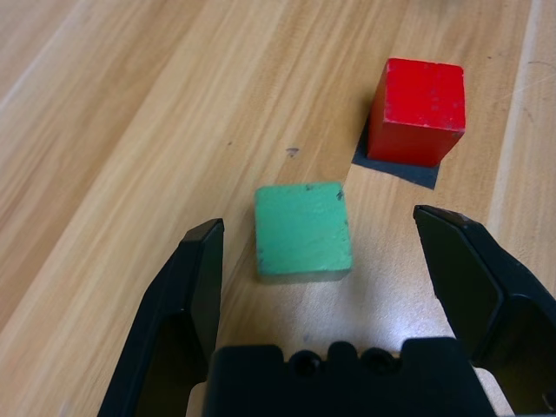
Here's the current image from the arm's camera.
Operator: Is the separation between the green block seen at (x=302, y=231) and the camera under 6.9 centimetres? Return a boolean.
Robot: false
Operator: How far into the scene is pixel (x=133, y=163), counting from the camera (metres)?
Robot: 0.202
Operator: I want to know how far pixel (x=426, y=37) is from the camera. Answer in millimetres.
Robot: 228
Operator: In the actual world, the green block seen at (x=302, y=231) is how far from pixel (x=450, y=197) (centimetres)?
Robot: 9.7
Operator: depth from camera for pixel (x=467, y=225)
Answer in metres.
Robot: 0.097
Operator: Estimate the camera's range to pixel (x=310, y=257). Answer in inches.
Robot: 5.9
